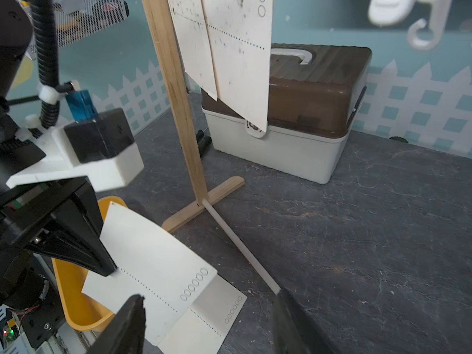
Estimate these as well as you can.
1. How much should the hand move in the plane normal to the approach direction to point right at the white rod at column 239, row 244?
right 63 mm, down 214 mm
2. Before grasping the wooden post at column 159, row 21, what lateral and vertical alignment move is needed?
left 59 mm, up 121 mm
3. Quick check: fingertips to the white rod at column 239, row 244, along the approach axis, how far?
about 285 mm
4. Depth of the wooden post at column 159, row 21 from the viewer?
about 279 mm
